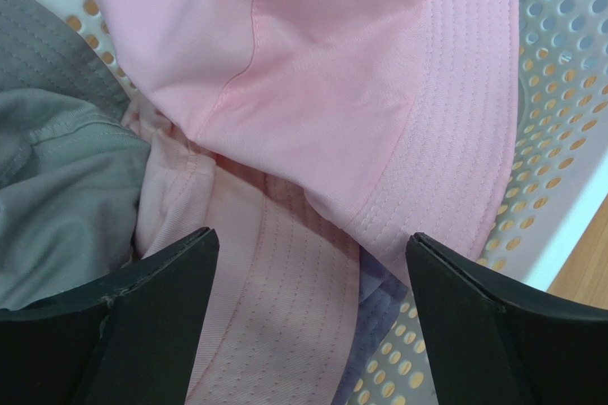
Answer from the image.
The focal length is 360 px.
(1) Is the white basket at x=599, y=55 too far for the gripper's fingertips, given they can travel 0.09 m at most?
[1] Yes
[2] No
Solution: [1] Yes
(2) From the camera's perspective, does the hand sit right or left of the pink hat at x=347, y=96?
[1] right
[2] left
Solution: [2] left
